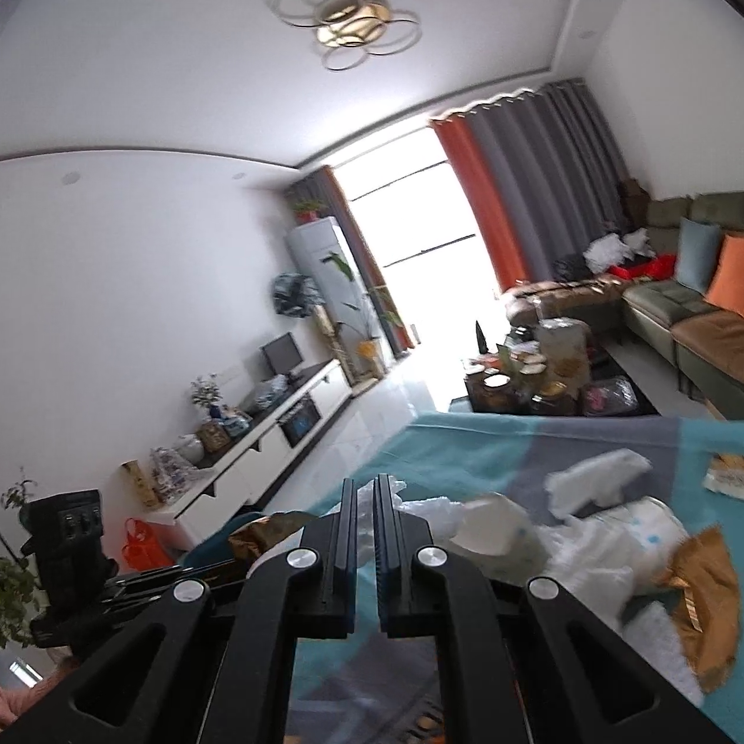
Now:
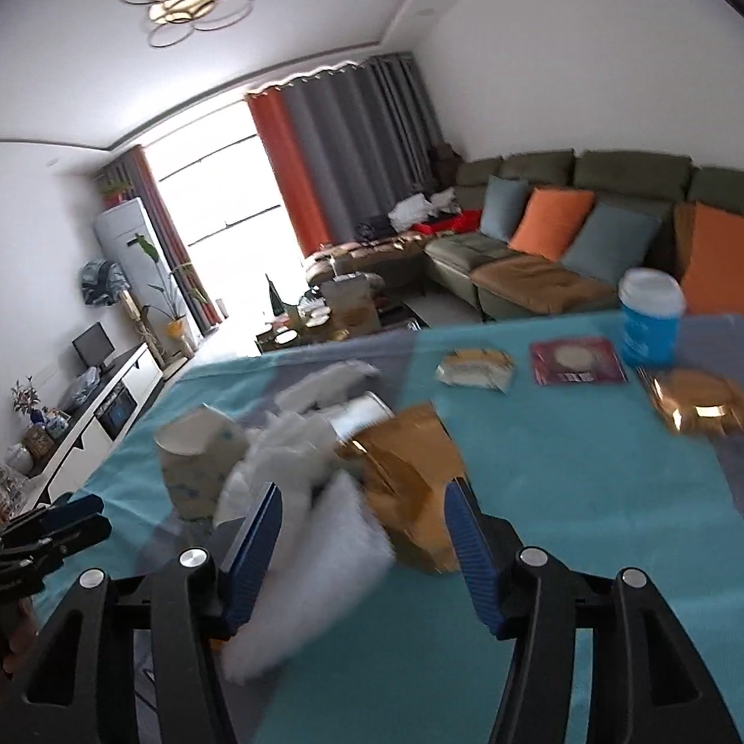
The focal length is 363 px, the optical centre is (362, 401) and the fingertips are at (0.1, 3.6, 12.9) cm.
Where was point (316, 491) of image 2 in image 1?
[624, 615]
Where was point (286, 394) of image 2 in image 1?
[558, 479]
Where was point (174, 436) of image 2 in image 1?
[471, 531]
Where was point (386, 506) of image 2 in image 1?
[687, 639]
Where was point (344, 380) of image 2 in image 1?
[621, 476]
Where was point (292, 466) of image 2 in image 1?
[613, 592]
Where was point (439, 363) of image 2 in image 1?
[707, 468]
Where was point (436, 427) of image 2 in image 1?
[725, 554]
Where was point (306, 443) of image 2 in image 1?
[625, 565]
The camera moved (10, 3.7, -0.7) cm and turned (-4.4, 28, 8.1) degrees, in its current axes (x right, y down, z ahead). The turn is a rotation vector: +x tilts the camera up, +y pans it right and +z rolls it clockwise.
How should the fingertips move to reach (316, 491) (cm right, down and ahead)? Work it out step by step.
In image 1: (624, 615)
Lens distortion: too large to triangulate
Depth ≈ 19.7 cm
Right of the camera ≈ -2.6 cm
Down from the camera ≈ 5.0 cm
Offset = (right, down, depth) - fingertips = (-2.6, 5.0, 19.7) - (0.1, 3.6, 12.9) = (-2.7, 1.4, 6.8) cm
Between the fingers? no
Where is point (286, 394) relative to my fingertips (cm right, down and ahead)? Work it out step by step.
In image 1: (558, 479)
Lens distortion: too large to triangulate
Depth ≈ 34.1 cm
Right of the camera = (x - centre x) · depth / focal length = (286 - 362) · 34.1 / 363 = -7.1 cm
Down from the camera = (y - centre y) · depth / focal length = (394 - 401) · 34.1 / 363 = -0.7 cm
Offset = (right, down, depth) - fingertips = (-7.1, -0.7, 34.1) - (0.1, 3.6, 12.9) = (-7.2, -4.3, 21.2) cm
Between the fingers? no
